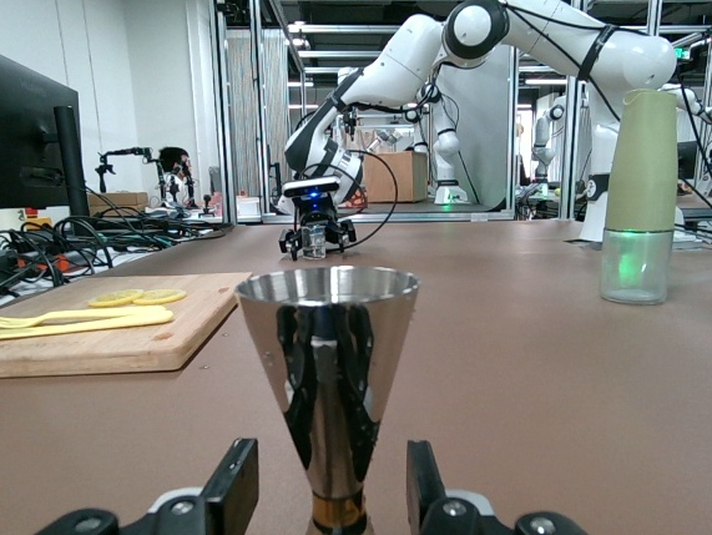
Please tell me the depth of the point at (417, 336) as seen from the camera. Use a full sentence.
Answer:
The depth at the point at (417, 336) is 18 inches.
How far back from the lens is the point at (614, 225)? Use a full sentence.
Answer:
Judging by eye, the point at (614, 225) is 22 inches from the camera.
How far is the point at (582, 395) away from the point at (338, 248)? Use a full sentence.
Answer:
The point at (582, 395) and the point at (338, 248) sit about 30 inches from each other.
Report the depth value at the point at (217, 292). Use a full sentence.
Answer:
Judging by eye, the point at (217, 292) is 23 inches from the camera.
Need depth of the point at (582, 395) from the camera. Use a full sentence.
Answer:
The distance between the camera and the point at (582, 395) comes out to 12 inches.
